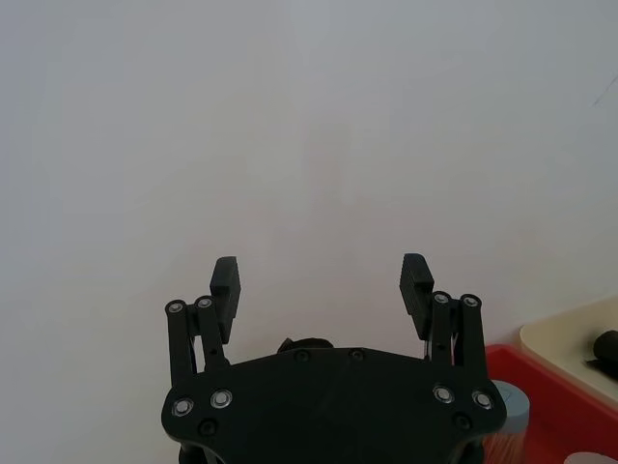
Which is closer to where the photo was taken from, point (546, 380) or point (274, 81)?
point (274, 81)
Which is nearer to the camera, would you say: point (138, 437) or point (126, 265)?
point (126, 265)
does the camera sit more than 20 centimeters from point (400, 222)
yes
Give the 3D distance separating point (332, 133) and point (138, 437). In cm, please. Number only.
34.6
